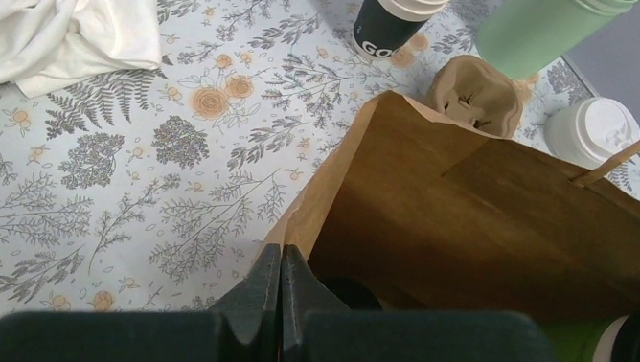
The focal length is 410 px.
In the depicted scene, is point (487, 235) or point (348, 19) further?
point (348, 19)

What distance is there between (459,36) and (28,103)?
553 millimetres

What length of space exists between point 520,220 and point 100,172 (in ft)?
1.249

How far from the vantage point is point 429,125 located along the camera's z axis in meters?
0.186

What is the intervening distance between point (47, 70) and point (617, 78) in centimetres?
79.0

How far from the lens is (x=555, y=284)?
0.234 meters

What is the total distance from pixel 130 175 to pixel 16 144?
0.116 m

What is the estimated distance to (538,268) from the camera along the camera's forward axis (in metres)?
0.231

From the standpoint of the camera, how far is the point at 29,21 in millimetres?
376

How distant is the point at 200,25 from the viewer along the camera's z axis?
49.3 centimetres

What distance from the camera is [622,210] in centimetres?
18.7

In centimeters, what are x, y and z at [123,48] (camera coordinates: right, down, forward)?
(-20.5, -13.8, 41.6)

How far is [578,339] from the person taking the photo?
0.200m

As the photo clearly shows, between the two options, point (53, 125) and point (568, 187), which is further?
point (53, 125)

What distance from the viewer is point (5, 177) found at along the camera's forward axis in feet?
1.242

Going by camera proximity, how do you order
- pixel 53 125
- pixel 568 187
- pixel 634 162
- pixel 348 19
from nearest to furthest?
pixel 568 187, pixel 53 125, pixel 348 19, pixel 634 162

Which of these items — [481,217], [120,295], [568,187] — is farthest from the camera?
[120,295]

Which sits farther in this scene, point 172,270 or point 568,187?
point 172,270

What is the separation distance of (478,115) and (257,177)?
29.1cm

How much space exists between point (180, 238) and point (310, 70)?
25.9 centimetres

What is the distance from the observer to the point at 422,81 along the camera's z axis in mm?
561

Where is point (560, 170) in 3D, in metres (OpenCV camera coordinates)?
(0.105, -0.004, 0.187)

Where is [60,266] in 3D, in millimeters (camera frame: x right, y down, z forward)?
(-247, 81, 369)
